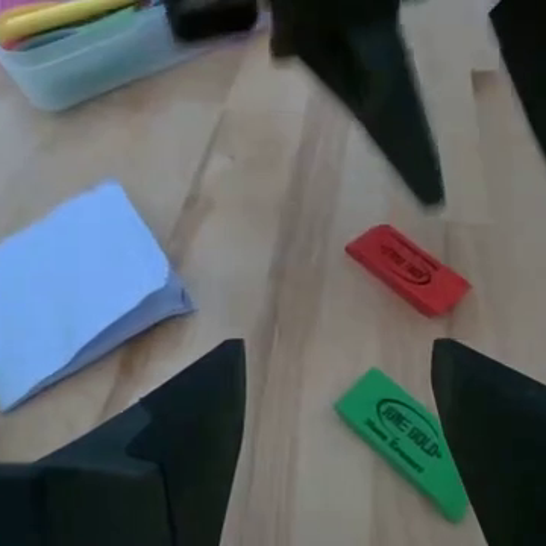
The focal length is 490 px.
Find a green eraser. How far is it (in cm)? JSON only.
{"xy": [385, 416], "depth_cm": 15.7}
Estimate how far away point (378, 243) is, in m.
0.205
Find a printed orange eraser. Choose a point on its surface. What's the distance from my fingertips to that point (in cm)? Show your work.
Where the fingertips would meet: at (341, 363), depth ≈ 11.0 cm
Printed orange eraser: at (419, 278), depth ≈ 19.1 cm
Ahead = object depth − fingertip depth = 19.1 − 11.0 = 8.1 cm
Right of the fingertips ≈ 3.8 cm
Down from the fingertips ≈ -1.9 cm
Total distance = √(ahead² + right² + down²) = √(8.1² + 3.8² + (-1.9)²) = 9.1 cm
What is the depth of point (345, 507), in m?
0.145
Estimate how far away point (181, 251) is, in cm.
21.1
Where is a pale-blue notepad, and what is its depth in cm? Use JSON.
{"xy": [75, 285], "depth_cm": 18.8}
